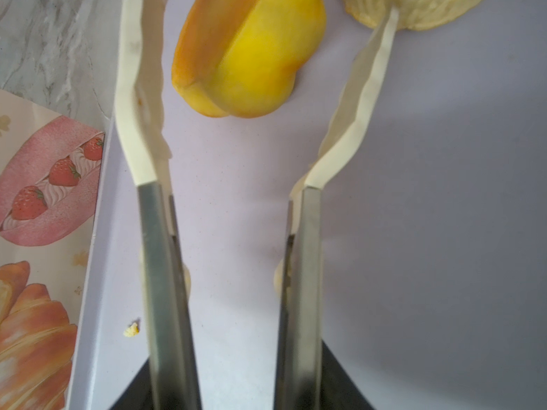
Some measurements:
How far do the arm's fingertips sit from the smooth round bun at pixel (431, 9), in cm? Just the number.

15.0

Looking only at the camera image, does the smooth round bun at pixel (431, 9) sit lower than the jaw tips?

no

